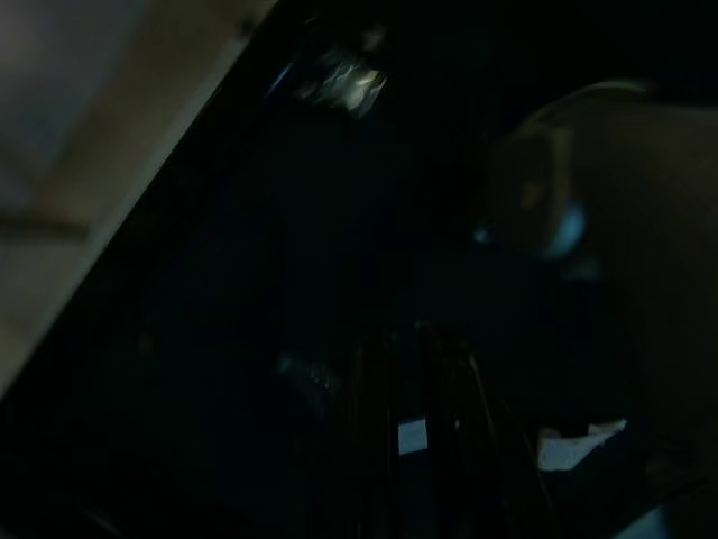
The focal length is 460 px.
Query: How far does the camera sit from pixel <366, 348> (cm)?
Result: 8.9
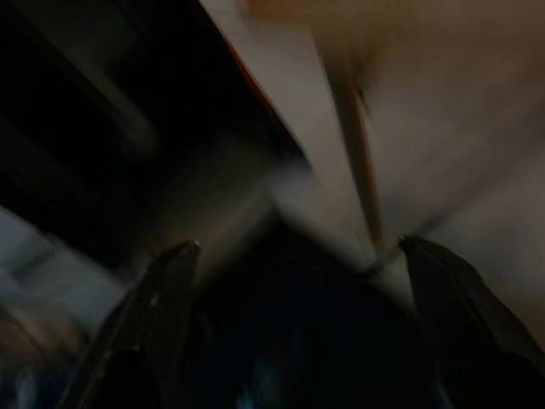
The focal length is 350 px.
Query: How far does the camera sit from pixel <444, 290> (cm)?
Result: 8.4
